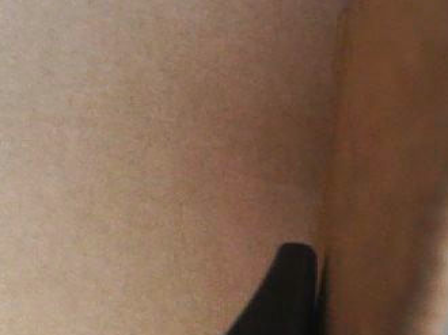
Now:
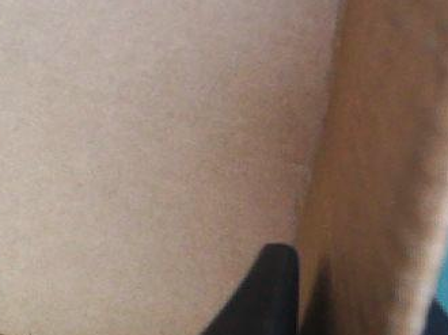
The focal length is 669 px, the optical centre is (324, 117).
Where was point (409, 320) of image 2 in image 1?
moved
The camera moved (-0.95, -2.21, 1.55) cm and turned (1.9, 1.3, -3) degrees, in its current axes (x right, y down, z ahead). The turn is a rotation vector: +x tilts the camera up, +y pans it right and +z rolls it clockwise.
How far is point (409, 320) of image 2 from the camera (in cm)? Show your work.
Same point in image 1: it moved, so can't triangulate
Depth by eye ≈ 8.1 cm
